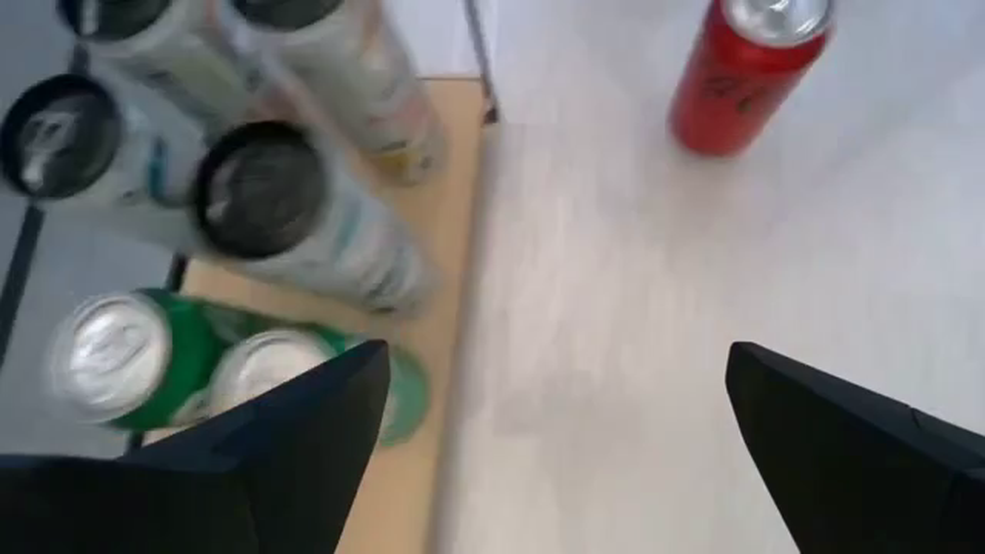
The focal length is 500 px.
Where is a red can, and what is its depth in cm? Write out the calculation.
Position in the image: (761, 43)
Endpoints: (694, 48), (793, 87)
Size in pixels = √((793 − 694)² + (87 − 48)²) = 106 px
Physical size ≈ 5.9 cm
Distance = focal length × physical size ÷ size in pixels = 500 × 5.9 ÷ 106 = 27.8 cm
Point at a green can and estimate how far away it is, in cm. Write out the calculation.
Position in the image: (142, 343)
Endpoints: (142, 430), (176, 296)
Size in pixels = √((176 − 142)² + (430 − 296)²) = 138 px
Physical size ≈ 5.7 cm
Distance = focal length × physical size ÷ size in pixels = 500 × 5.7 ÷ 138 = 20.7 cm
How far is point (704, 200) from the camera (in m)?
0.361
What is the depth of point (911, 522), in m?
0.061
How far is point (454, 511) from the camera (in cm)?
34.0
